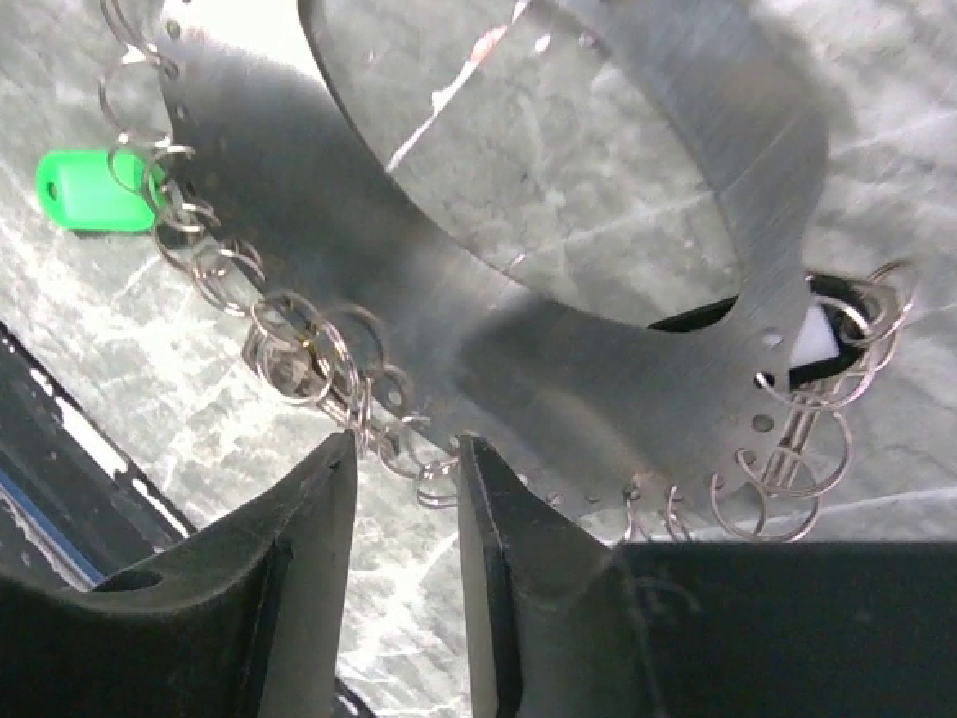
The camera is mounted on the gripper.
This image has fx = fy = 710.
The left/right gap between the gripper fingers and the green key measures 95 millimeters left.
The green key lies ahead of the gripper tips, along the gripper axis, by 83 millimeters.
